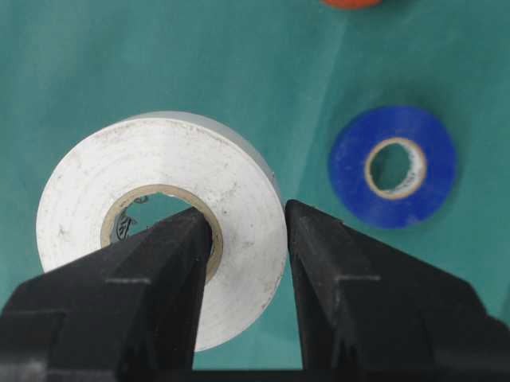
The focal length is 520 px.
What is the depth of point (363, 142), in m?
0.300
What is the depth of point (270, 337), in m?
0.347
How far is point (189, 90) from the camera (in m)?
0.305
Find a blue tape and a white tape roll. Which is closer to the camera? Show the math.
Blue tape: pixel (378, 125), depth ≈ 29.8 cm
White tape roll: pixel (185, 155), depth ≈ 14.2 cm
Comparison: 14.2 < 29.8
Closer: white tape roll
